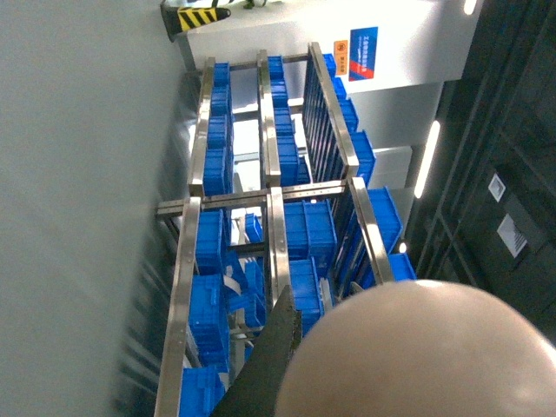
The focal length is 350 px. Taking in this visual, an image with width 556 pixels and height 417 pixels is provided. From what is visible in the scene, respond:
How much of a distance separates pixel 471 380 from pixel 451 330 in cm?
1.1

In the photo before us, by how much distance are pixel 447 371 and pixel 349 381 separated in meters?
0.020

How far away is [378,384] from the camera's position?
7.1 centimetres

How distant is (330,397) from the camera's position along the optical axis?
0.241 feet

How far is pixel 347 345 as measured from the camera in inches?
3.17

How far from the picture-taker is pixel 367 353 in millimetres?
77

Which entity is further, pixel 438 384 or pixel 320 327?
pixel 320 327

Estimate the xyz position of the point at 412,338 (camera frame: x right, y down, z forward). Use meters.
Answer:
(0.027, 0.027, 0.077)

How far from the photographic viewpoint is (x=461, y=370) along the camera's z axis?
6.9 cm

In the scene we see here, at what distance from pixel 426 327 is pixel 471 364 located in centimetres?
1.1

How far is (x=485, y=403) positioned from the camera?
2.57 inches

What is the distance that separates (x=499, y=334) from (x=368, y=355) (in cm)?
2.8

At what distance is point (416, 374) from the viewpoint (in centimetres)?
7.0

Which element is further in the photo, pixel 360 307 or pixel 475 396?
pixel 360 307

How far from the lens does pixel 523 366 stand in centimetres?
6.9

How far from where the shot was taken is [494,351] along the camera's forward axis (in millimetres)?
71

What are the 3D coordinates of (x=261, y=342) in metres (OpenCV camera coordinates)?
(-0.007, 0.034, 0.093)

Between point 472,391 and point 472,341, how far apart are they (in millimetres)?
10

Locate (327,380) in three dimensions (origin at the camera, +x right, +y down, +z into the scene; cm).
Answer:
(0.9, 3.6, 7.6)
